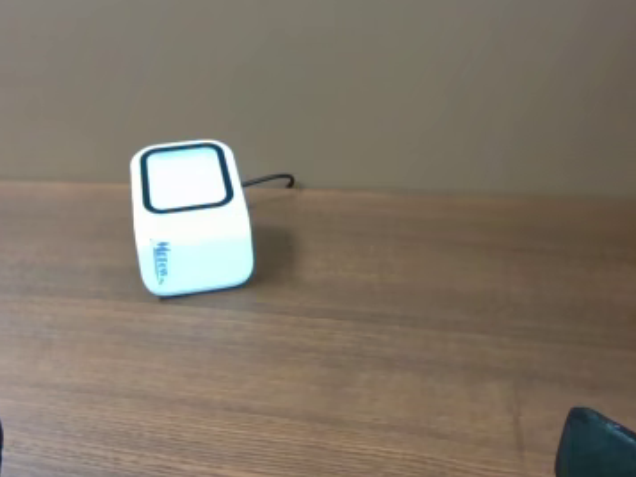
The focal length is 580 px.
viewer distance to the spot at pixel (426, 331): 41.4 centimeters
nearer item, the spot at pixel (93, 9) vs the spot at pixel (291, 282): the spot at pixel (291, 282)
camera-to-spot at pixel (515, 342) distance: 40.2 centimeters
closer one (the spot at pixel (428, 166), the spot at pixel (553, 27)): the spot at pixel (553, 27)
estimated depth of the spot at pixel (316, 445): 32.4 centimeters
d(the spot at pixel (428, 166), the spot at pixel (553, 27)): 17.1 centimeters
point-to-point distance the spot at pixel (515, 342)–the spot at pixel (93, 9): 50.1 centimeters
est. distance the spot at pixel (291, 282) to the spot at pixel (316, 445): 17.0 centimeters
